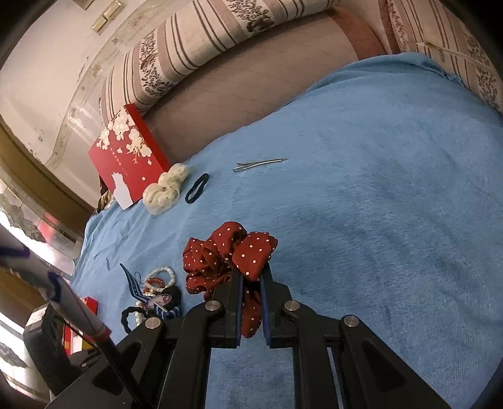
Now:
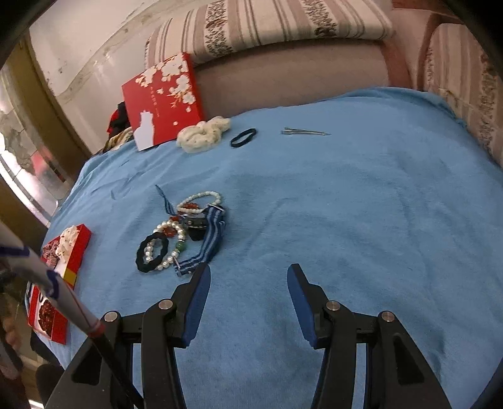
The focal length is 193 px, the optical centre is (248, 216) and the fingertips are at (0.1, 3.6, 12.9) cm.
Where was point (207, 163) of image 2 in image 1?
[169, 227]
